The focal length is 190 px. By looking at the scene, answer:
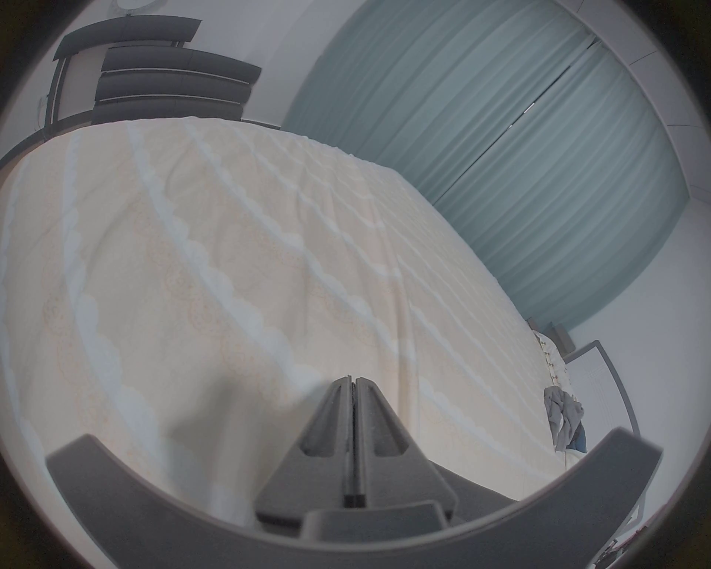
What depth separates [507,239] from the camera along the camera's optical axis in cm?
114.9

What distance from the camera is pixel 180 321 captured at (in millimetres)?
79

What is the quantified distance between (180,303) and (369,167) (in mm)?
695

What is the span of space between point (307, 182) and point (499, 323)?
0.579m

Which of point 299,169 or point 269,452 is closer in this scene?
point 269,452

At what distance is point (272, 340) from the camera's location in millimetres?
107

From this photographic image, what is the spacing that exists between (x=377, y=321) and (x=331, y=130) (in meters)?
1.959

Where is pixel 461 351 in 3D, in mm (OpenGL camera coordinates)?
(148, -92, -237)

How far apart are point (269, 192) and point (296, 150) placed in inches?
7.93

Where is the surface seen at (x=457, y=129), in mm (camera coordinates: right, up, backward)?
(728, 1097, -1014)

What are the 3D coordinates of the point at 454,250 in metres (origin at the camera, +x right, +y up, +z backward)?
(0.339, 0.114, -0.599)

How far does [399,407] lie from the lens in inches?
5.09

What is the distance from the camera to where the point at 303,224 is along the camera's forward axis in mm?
192

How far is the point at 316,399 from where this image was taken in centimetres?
10.1

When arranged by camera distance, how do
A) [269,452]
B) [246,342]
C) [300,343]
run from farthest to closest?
[300,343]
[246,342]
[269,452]

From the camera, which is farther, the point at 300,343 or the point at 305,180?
the point at 305,180

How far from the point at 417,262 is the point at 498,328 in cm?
33.4

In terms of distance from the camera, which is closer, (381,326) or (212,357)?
(212,357)

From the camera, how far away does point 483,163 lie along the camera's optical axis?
1031 mm

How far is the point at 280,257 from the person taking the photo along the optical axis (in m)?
0.148

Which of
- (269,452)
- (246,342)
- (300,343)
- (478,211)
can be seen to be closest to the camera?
(269,452)

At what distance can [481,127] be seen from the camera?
0.932 meters

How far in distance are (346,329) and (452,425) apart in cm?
14.5
